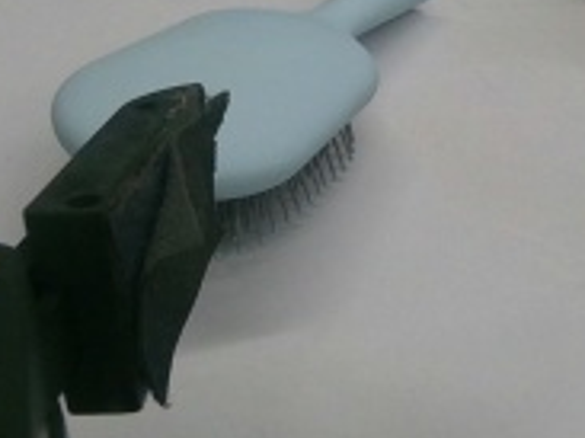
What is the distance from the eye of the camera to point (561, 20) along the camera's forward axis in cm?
34.8

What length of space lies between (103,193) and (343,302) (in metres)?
0.128

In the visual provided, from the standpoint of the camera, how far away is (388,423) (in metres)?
0.174

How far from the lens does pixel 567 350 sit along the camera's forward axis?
0.195 metres

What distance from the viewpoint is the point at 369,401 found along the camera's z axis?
0.584 ft

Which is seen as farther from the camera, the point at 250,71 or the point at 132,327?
the point at 250,71

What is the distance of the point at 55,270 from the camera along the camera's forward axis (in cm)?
8.0

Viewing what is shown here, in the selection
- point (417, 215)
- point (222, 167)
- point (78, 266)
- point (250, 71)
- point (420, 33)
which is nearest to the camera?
point (78, 266)

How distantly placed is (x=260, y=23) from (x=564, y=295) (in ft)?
0.432

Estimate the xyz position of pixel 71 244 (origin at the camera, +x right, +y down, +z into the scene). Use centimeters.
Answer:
(-2.4, 0.3, 7.9)

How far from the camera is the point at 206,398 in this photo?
176 mm

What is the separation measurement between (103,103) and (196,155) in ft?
0.312

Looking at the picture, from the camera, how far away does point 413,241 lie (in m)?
0.221

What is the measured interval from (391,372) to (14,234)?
0.113 metres

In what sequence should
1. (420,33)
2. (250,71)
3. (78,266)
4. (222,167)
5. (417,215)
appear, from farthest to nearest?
(420,33) → (417,215) → (250,71) → (222,167) → (78,266)

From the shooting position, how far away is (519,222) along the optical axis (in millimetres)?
232

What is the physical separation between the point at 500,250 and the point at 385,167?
0.051m

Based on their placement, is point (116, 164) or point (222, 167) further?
point (222, 167)

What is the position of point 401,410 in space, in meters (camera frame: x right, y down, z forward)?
(0.028, 0.049, 0.177)

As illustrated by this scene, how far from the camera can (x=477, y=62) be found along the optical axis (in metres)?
0.307

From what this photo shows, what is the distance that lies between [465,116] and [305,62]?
0.290 ft

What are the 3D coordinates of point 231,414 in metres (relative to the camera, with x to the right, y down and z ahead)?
(-0.014, 0.047, 0.173)

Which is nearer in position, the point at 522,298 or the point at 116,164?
the point at 116,164
